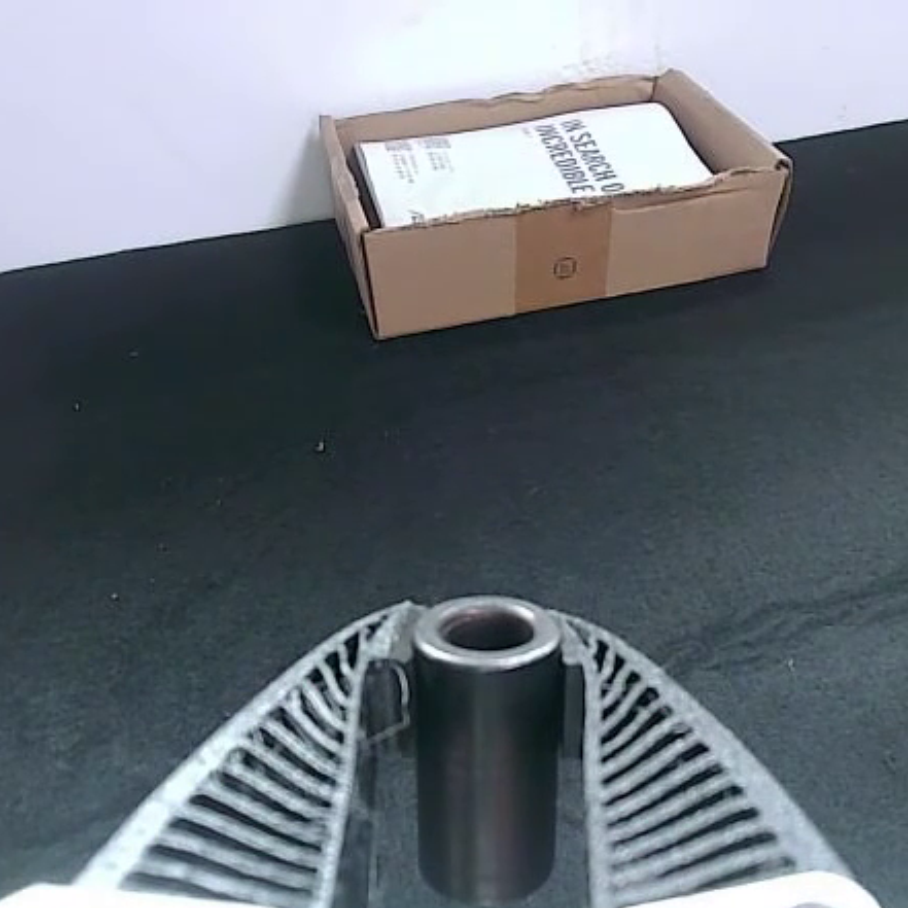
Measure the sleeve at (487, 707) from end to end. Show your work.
Physical size ≈ 4.1 cm
Edges: (487, 598), (487, 904)
Apparent size = 904 − 598 = 306 px
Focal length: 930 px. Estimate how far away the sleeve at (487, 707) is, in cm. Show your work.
Distance = focal length × physical size / apparent size = 930 × 4.1 / 306 = 12.5 cm
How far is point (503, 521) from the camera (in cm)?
31.6
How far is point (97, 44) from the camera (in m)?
0.377
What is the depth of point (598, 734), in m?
0.105
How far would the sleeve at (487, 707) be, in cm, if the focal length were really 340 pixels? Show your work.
Distance = focal length × physical size / apparent size = 340 × 4.1 / 306 = 4.6 cm
